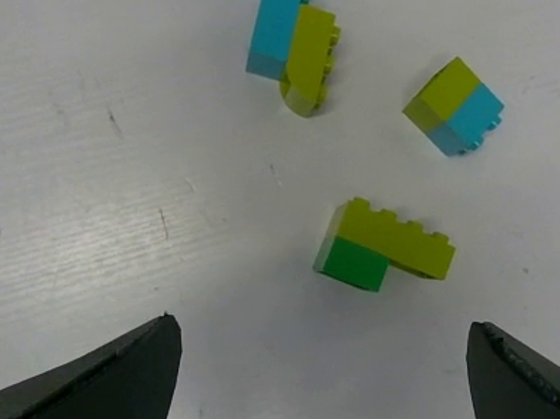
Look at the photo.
<question>the depth at the spot at pixel (154, 64) in millimetres?</question>
<answer>315 mm or so.</answer>
<question>What's the depth of the spot at pixel (266, 334) in this frame in millimetres?</question>
<answer>Close to 309 mm.</answer>
<question>Tell me the distance from the camera to the spot at pixel (7, 234). Answer in millimetres.</question>
<answer>I'd say 300 mm.</answer>
